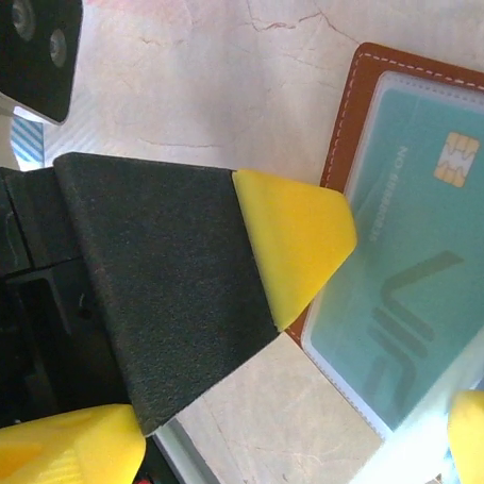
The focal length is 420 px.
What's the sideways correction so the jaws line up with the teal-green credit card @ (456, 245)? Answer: right: 1.7 inches
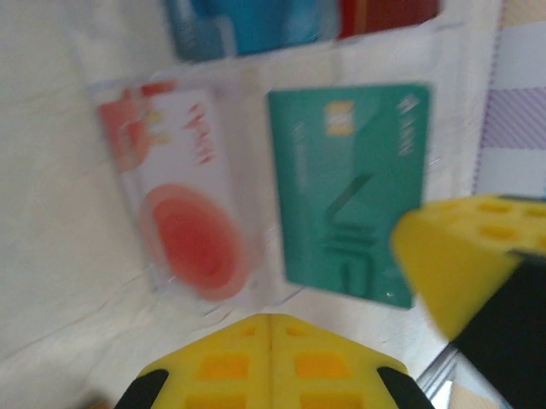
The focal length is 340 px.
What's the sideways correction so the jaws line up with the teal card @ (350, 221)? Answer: right: 1.2 inches
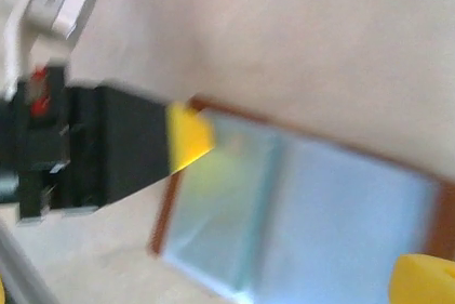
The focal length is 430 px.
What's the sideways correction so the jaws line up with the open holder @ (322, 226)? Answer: right: 2.3 inches
